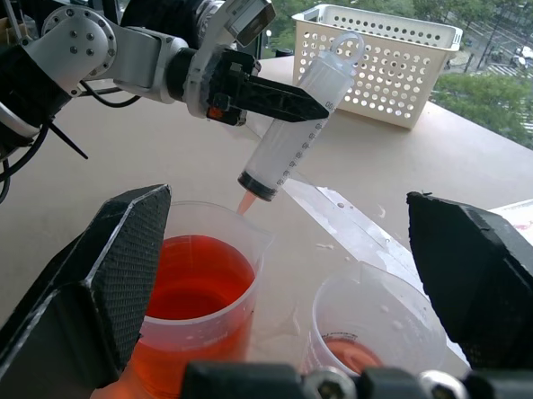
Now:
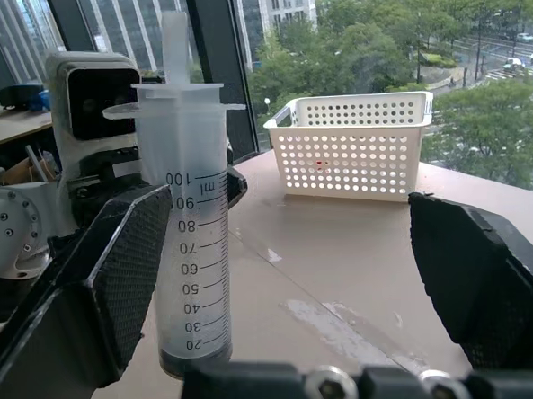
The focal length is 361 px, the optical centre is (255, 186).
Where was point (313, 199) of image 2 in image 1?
hidden
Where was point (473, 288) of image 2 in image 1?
on the gripper
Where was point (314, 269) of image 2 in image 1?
[313, 156]
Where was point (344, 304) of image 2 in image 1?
[339, 186]
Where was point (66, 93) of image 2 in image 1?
out of view
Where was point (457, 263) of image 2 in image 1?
on the gripper
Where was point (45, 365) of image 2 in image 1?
on the gripper
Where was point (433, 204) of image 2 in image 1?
on the gripper
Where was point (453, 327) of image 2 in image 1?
on the gripper
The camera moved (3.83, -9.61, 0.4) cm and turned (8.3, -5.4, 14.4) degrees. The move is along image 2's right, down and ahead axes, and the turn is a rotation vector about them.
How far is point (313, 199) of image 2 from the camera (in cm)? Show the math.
Same point in image 1: hidden, so can't triangulate
Estimated depth ~ 57.0 cm
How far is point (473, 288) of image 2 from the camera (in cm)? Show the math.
Same point in image 1: it moves with the camera, so can't triangulate
Estimated depth ~ 7.2 cm
